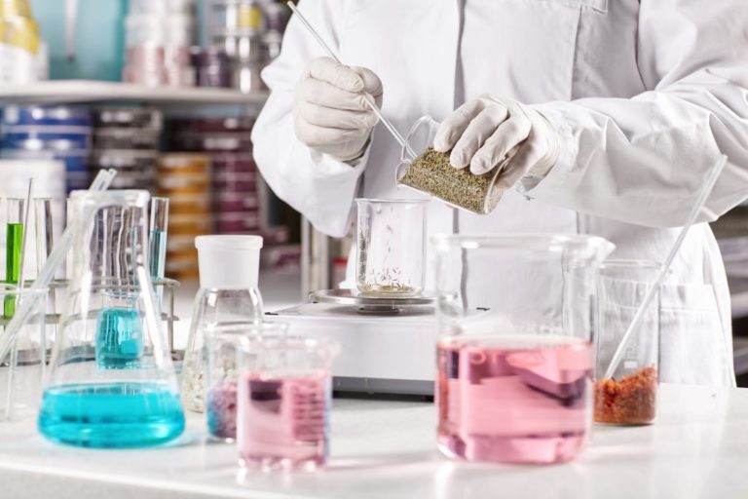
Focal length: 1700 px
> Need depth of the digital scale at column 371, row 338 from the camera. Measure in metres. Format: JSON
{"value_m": 1.43}
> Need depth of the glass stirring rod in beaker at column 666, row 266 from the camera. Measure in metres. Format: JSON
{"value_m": 1.33}
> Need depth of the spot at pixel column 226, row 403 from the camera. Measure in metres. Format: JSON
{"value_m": 1.25}
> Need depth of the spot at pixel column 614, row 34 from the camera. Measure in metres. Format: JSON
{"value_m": 1.86}
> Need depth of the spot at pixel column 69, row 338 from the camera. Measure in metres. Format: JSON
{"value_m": 1.23}
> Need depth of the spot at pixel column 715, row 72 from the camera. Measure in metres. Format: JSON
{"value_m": 1.78}
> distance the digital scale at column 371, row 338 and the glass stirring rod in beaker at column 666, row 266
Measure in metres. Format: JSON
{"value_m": 0.26}
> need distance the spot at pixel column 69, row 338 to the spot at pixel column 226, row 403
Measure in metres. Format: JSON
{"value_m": 0.12}
